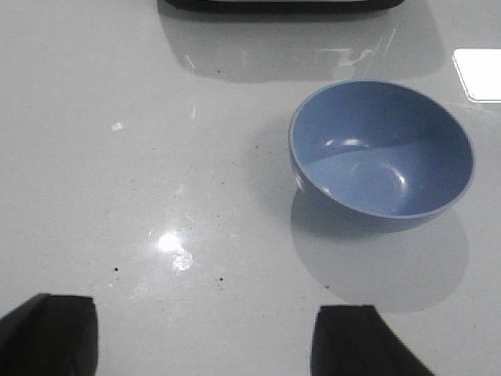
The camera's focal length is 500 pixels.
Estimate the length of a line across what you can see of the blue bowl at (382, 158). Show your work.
Actual size ≈ 13.2 cm
Edges: (295, 113), (467, 186)
Size in the image = √((467 − 295)² + (186 − 113)²) = 187 px
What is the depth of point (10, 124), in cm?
45.0
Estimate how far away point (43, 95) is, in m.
0.471
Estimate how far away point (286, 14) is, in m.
0.543
